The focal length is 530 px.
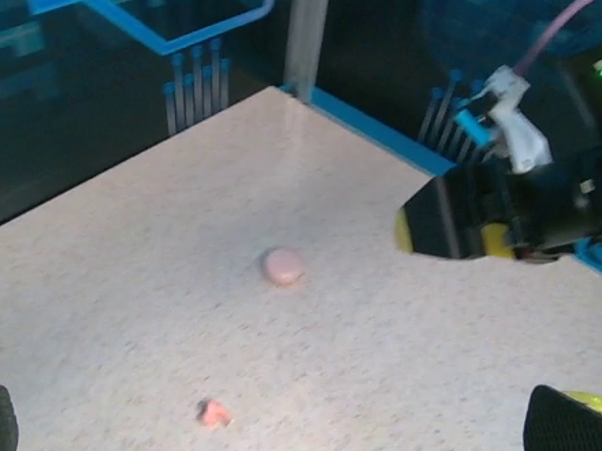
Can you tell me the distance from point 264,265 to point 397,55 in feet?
1.37

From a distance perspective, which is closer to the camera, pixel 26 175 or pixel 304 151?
pixel 26 175

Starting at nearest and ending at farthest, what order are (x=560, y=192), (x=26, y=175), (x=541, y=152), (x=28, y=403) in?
1. (x=560, y=192)
2. (x=541, y=152)
3. (x=28, y=403)
4. (x=26, y=175)

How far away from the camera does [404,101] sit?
2.874 ft

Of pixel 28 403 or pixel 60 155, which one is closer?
pixel 28 403

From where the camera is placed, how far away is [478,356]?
0.61 metres

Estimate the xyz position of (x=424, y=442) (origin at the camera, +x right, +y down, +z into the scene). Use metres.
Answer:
(0.122, 0.214, 0.535)

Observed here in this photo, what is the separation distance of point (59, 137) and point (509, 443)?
2.063 feet

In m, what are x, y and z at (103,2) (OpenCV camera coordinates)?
(-0.234, -0.266, 0.612)

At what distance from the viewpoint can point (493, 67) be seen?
29.50 inches

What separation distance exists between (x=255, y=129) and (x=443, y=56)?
305 mm

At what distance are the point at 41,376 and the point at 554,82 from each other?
705 mm

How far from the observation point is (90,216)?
2.263 ft

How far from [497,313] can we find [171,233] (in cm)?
41.7

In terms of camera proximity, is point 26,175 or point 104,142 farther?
point 104,142

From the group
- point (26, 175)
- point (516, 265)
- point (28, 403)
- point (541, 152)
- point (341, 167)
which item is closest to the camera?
point (541, 152)

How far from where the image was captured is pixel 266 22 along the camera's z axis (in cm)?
85.3

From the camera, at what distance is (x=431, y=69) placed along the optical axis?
0.81 metres

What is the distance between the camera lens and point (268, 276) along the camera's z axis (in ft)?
2.13

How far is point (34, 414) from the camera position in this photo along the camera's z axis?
0.50 meters

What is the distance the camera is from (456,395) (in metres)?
0.58

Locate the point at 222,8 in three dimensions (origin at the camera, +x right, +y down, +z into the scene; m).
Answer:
(-0.115, -0.316, 0.764)

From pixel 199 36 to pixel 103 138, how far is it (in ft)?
0.67
